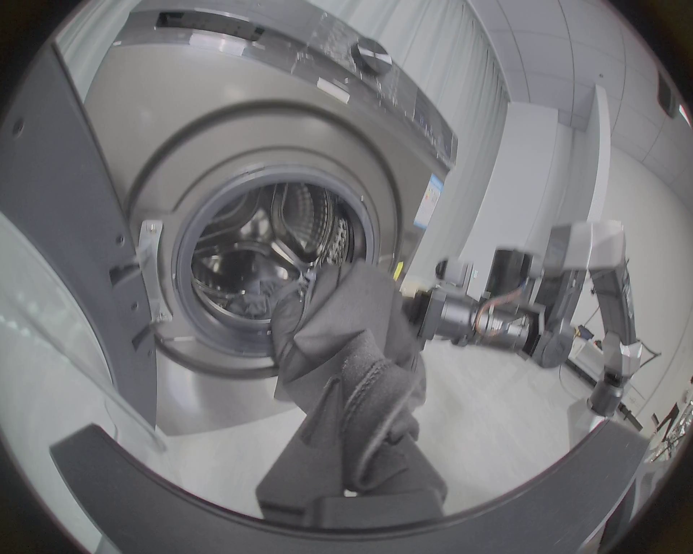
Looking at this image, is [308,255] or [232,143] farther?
[308,255]

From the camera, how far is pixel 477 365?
3.264ft

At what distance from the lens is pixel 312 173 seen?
8.38 inches

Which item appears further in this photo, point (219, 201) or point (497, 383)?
point (497, 383)

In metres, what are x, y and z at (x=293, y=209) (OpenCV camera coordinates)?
(-0.159, -0.197, 0.523)

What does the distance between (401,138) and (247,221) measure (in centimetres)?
40.1

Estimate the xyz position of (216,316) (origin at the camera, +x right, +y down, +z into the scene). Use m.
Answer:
(-0.231, 0.070, 0.285)

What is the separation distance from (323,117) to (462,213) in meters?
2.073

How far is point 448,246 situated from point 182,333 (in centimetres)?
221.6

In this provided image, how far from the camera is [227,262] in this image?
1.584 feet

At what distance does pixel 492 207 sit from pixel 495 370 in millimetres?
1913

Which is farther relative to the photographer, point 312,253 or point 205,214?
point 312,253

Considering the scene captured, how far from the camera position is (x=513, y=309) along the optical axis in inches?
6.45

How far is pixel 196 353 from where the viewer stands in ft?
0.786

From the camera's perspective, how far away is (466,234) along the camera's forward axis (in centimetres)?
208.9

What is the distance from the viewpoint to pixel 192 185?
149mm

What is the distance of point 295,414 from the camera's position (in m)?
0.473
